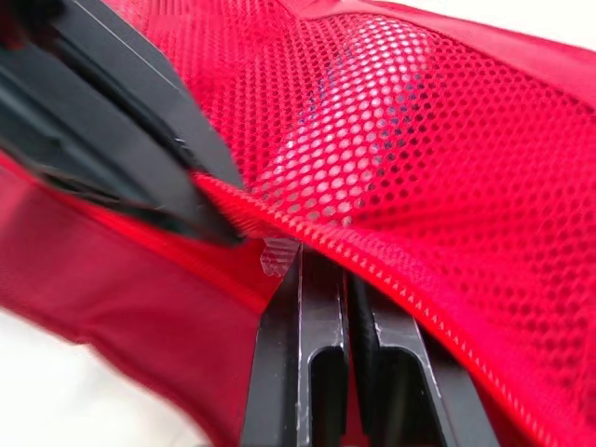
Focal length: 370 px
**Question:** checking depth order, the surface at (356,203) or the surface at (71,115) nearer the camera?
[1] the surface at (71,115)
[2] the surface at (356,203)
**Answer:** 1

**Question:** When you look at this picture and think about how far things are from the camera, which would you say is nearer, the surface at (400,118) or the surface at (162,127)?
[1] the surface at (400,118)
[2] the surface at (162,127)
**Answer:** 2

**Question:** which one closer to camera, the surface at (330,287) or the surface at (569,198)?
[1] the surface at (569,198)
[2] the surface at (330,287)
**Answer:** 2

**Question:** Need depth of the surface at (412,328) from the camera.
[1] 3.5 inches
[2] 2.4 inches
**Answer:** 2

